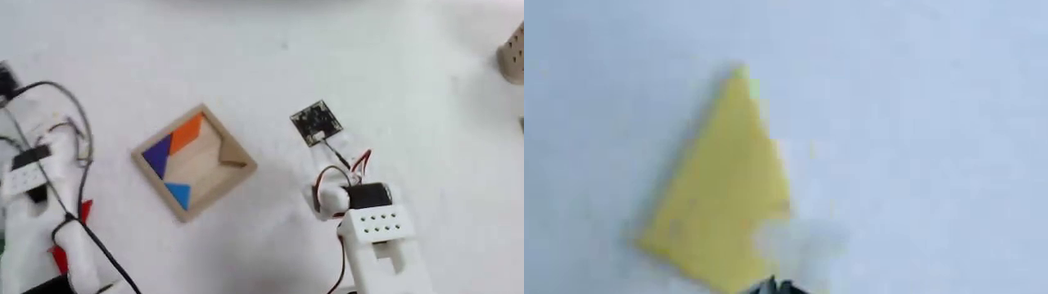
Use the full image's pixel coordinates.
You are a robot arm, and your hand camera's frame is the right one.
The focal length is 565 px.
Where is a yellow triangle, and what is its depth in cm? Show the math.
Position in the image: (724, 193)
Edge pixels: (679, 149), (788, 214)
Size in the image = sqrt((788 - 679)^2 + (214 - 149)^2) = 127 px
Real size: about 4.1 cm
Depth = focal length * real size / size in the image = 565 * 4.1 / 127 = 18.2 cm
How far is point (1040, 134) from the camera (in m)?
0.20
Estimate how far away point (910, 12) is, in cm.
20.6
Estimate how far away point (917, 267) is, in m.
0.18
